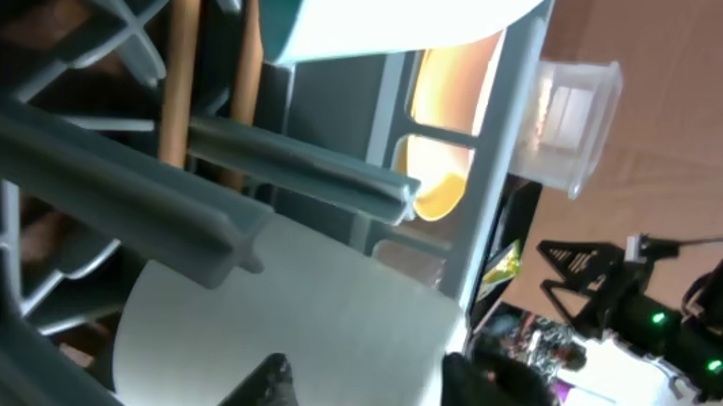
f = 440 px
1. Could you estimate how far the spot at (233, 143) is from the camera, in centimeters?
12.5 centimeters from the camera.
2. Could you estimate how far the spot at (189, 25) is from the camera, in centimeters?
11.9 centimeters from the camera.
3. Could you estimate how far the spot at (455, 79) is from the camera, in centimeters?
26.8 centimeters from the camera.
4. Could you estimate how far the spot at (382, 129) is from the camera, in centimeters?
15.8 centimeters from the camera.
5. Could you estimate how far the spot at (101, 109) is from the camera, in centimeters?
11.8 centimeters from the camera.
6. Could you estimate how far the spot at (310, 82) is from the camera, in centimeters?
16.8 centimeters from the camera.
